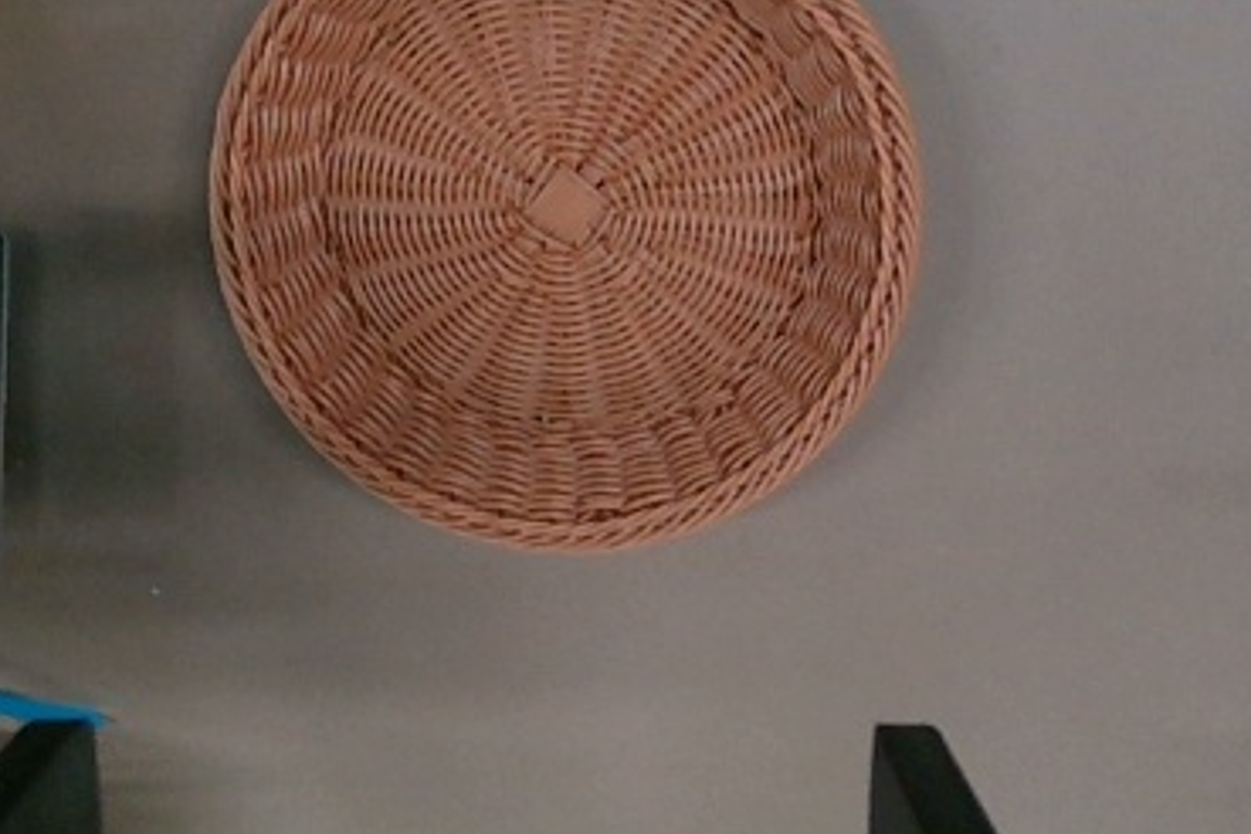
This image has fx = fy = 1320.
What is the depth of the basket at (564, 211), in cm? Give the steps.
True size ≈ 28.9 cm
Edges: (211, 200), (917, 200)
Size in the image = 917 - 211 = 706 px
Depth = focal length × true size / size in the image = 1320 × 28.9 / 706 = 54.0 cm
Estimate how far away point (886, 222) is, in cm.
52.9
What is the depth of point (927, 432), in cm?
61.2
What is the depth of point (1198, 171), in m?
0.57
